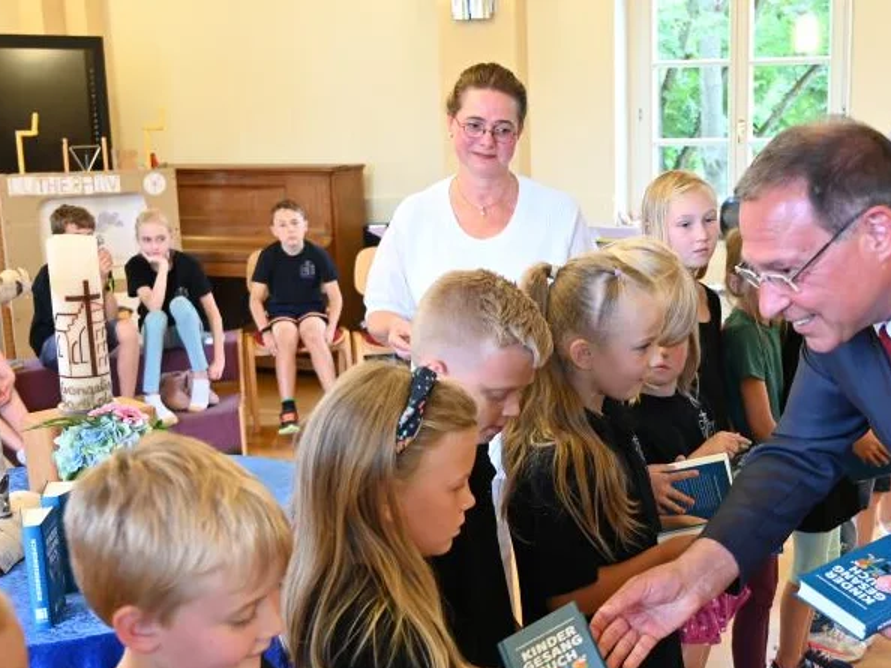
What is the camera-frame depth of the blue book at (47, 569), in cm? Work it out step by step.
Opposite edges: (40, 516), (54, 625)
Actual size across the view ≈ 18.3 cm
Size in the image = √((54 - 40)² + (625 - 516)²) = 110 px
Focal length ≈ 1140 px
Depth = focal length · actual size / size in the image = 1140 · 18.3 / 110 = 189.7 cm
